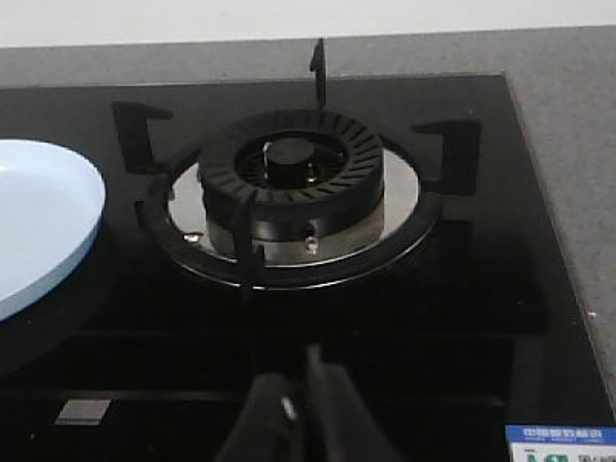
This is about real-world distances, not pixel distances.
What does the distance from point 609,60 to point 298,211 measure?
342 millimetres

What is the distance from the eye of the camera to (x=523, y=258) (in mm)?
407

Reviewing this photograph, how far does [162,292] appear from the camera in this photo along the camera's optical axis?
401 millimetres

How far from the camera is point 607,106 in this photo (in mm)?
551

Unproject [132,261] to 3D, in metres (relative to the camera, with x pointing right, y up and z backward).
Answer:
(-0.099, -0.017, -0.424)

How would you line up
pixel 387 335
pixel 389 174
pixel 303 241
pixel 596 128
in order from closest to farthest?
1. pixel 387 335
2. pixel 303 241
3. pixel 389 174
4. pixel 596 128

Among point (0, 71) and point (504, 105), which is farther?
point (0, 71)

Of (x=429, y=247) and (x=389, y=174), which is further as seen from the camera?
(x=389, y=174)

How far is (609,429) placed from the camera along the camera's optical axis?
1.037 feet

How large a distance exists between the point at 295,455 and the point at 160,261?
341mm

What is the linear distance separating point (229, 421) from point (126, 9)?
18.61 inches

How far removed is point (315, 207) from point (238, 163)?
0.227ft

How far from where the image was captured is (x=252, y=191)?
41.7 cm

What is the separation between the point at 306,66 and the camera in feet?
2.10

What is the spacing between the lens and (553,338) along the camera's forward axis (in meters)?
0.36

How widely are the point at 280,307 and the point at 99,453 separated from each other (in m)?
0.11

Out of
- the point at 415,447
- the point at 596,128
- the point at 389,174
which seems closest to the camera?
the point at 415,447

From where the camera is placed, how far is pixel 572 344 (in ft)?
1.17

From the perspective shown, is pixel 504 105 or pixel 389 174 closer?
pixel 389 174

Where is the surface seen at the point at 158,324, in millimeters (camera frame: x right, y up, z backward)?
(-76, -47, -382)

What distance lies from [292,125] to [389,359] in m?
0.18

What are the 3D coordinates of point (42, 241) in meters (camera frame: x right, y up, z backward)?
(-0.153, -0.006, -0.433)

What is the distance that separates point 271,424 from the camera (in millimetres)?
95
